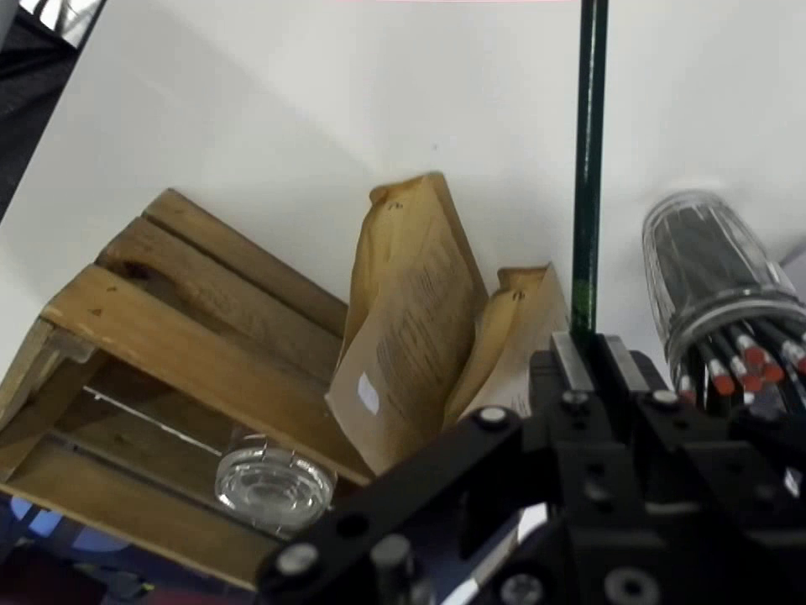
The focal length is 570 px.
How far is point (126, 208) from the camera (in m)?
0.43
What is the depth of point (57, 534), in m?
2.18
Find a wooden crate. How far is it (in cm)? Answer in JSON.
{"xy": [191, 330], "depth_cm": 36.3}
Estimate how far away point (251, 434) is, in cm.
47.0
